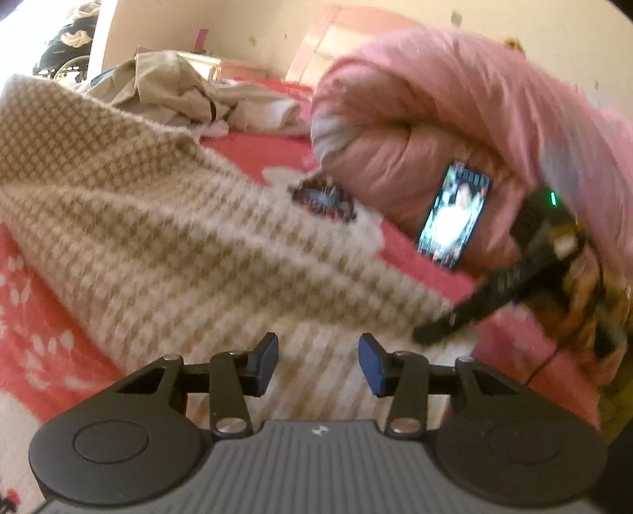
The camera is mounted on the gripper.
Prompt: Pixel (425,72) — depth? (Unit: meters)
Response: Maybe 0.307 m.

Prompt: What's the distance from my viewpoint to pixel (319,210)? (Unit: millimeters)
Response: Roughly 392 mm from the viewpoint.

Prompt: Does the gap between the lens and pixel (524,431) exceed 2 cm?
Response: yes

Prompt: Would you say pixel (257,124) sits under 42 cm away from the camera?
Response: no

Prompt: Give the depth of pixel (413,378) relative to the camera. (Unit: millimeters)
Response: The camera is 78 mm from pixel (413,378).

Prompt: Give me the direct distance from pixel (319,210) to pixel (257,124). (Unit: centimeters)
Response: My estimate is 30.3 cm.

